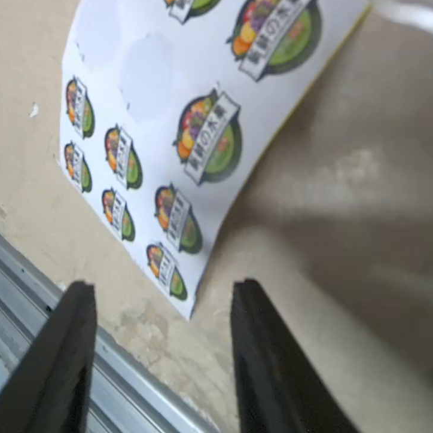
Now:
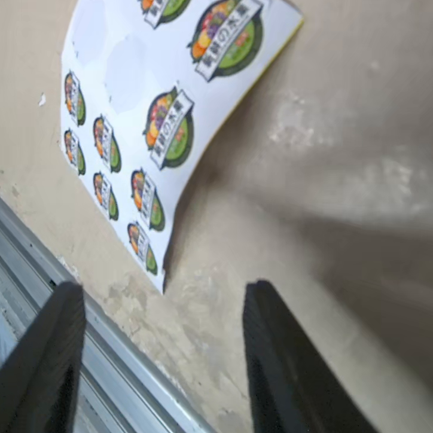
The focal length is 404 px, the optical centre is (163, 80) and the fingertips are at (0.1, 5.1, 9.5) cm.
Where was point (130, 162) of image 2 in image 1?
[155, 176]
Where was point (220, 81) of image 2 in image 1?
[273, 80]
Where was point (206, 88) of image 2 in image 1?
[254, 89]
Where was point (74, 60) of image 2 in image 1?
[79, 65]
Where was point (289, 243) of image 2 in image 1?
[353, 259]
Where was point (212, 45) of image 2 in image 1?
[258, 39]
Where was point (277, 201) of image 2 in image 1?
[339, 213]
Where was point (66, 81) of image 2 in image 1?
[68, 88]
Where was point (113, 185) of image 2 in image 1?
[129, 202]
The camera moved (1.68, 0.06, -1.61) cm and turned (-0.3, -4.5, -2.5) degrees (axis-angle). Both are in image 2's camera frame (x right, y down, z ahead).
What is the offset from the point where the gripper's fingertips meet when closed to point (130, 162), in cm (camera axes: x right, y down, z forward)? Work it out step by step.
Same point in image 1: (155, 176)
Lens distortion: small
Without the rotation = (155, 176) rotated by (0.3, 4.5, 2.5) degrees = (183, 174)
Parallax in x = 183 - 130 = 53 px
Pixels from centre = 183 - 163 = 20 px
Depth = (focal length × move right - pixels from centre × move ahead) / parallax = (404 × 1.68 - 20 × (-1.61)) / 53 = (678.72 - (-32.2)) / 53 = 710.92 / 53 = 13.4 cm
Right of the camera ≈ -1.1 cm
Down from the camera ≈ 2.5 cm
Offset = (right, down, depth) - fingertips = (-1.1, 2.5, 13.4) - (0.1, 5.1, 9.5) = (-1.2, -2.6, 3.9) cm
Would the fingertips close on that exact spot? no
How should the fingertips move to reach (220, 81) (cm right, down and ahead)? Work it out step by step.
Same point in image 1: (273, 80)
Lens distortion: small
Without the rotation = (273, 80) rotated by (0.3, 4.5, 2.5) degrees = (308, 83)
Parallax in x = 308 - 220 = 88 px
Pixels from centre = 308 - 163 = 145 px
Depth = (focal length × move right - pixels from centre × move ahead) / parallax = (404 × 1.68 - 145 × (-1.61)) / 88 = (678.72 - (-233.45)) / 88 = 912.17 / 88 = 10.4 cm
Right of the camera = (x - centre x) × depth / focal length = (220 - 163) × 10.4 / 404 = 1.5 cm
Down from the camera = (y - centre y) × depth / focal length = (81 - 80) × 10.4 / 404 = 0.0 cm
Offset = (right, down, depth) - fingertips = (1.5, 0.0, 10.4) - (0.1, 5.1, 9.5) = (1.4, -5.1, 0.9) cm
Would the fingertips close on that exact spot? no
